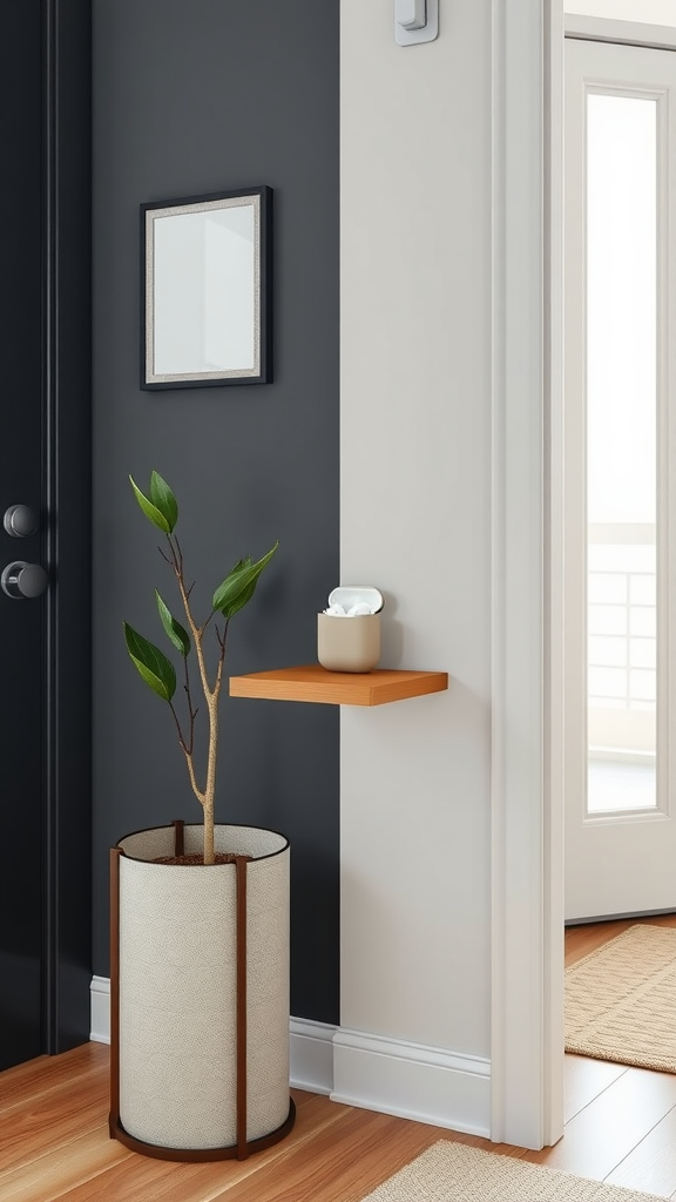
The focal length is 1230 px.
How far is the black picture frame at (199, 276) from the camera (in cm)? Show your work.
Opposite edges: (207, 194), (207, 386)
Real size ≈ 36.2 cm
Size in pixels = 386 − 194 = 192 px
Distance from the camera = focal length × real size / size in pixels = 1230 × 36.2 / 192 = 231.9 cm
